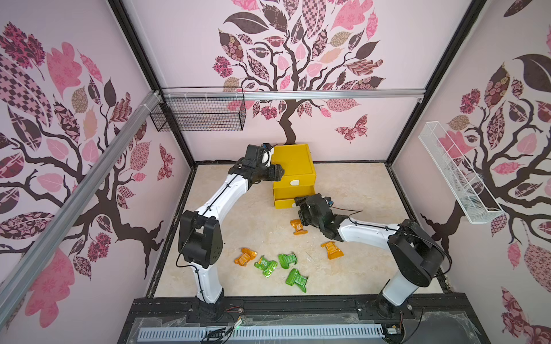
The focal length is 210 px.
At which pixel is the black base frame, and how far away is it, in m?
(433, 319), 0.732 m
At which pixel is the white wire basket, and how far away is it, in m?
(468, 191), 0.762 m
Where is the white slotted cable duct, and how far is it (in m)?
(371, 330), 0.716 m
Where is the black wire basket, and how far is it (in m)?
(178, 109), 1.070 m
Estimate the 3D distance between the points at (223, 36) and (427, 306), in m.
1.282
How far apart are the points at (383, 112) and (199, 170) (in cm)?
104.1
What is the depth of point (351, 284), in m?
0.810
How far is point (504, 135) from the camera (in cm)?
63.5
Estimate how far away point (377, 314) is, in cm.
73.7
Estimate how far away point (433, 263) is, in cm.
46.7
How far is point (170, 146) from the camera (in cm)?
106.7
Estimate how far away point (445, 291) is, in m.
0.805
